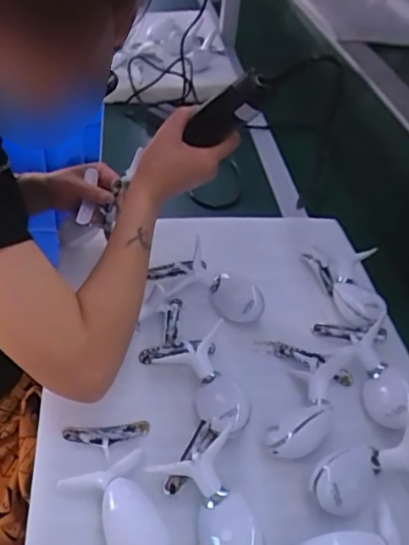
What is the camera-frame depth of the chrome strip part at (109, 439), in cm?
54.4
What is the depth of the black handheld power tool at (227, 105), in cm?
56.0
